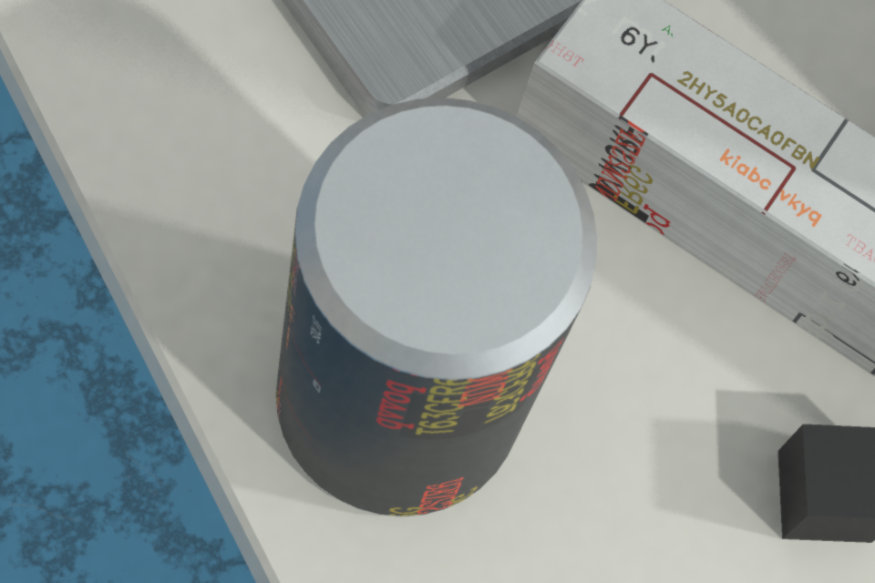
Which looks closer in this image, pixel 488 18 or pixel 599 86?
pixel 599 86

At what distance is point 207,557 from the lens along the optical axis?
1.181m

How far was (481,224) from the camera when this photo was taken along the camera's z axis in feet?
1.446

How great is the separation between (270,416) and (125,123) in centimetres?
9.5

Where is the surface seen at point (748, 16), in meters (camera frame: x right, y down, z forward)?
(0.093, -0.082, 0.608)

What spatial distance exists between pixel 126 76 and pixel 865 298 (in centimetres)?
21.4

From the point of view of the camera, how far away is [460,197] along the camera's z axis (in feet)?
1.451

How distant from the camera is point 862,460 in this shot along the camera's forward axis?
535 millimetres

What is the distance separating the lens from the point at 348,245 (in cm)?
43.5

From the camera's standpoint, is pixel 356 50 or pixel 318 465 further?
pixel 356 50

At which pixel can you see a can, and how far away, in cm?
[427,301], 43.3 cm

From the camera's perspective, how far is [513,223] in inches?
17.38

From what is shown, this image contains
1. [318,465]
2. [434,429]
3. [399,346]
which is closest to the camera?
[399,346]

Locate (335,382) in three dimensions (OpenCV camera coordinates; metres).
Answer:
(-0.023, 0.020, 0.460)

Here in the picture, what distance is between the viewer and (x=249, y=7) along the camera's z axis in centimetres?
59.1

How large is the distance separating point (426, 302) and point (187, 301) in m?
0.140

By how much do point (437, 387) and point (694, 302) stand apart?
0.154m

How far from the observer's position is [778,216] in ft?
1.754
